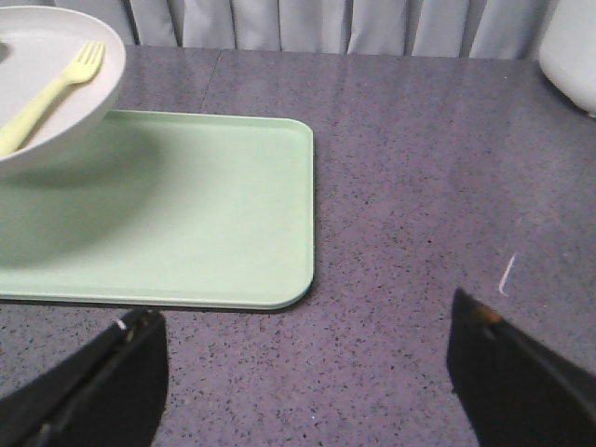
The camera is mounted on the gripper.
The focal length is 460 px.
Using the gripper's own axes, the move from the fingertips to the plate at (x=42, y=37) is 24 cm left, 7 cm up and 36 cm forward.
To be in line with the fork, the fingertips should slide 19 cm left.
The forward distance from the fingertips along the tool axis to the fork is 33 cm.
